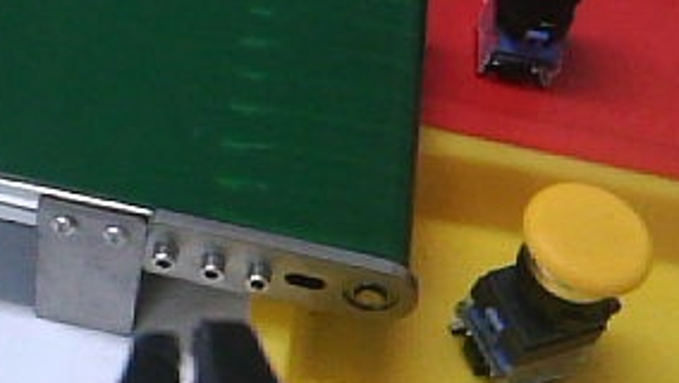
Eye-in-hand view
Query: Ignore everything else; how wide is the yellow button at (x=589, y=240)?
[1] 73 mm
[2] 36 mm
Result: 2
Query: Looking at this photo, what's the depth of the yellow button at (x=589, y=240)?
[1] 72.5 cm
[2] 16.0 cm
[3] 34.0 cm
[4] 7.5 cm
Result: 3
